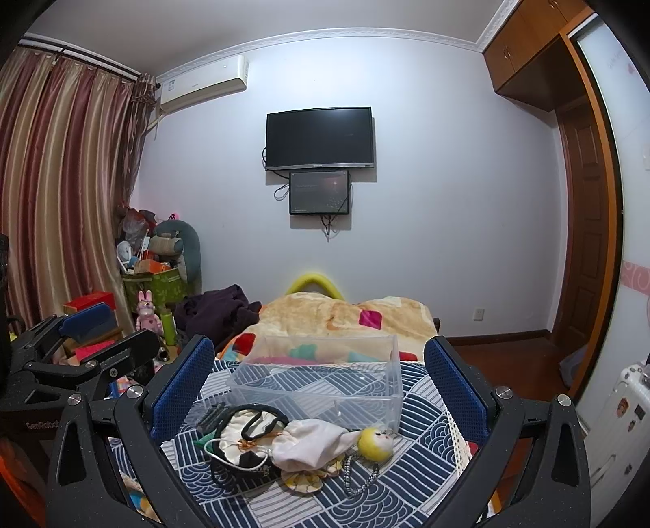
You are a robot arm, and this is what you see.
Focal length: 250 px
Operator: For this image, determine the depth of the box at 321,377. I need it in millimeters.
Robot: I'd estimate 438 millimeters.
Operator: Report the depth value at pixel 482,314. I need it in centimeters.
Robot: Roughly 161.4 centimeters from the viewpoint.
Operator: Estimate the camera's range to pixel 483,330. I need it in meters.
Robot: That's 1.636 meters.
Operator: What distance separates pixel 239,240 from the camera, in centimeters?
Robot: Around 177.3 centimeters.
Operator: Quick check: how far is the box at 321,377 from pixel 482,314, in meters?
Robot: Best guess: 1.735 meters.
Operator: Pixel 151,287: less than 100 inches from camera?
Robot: yes
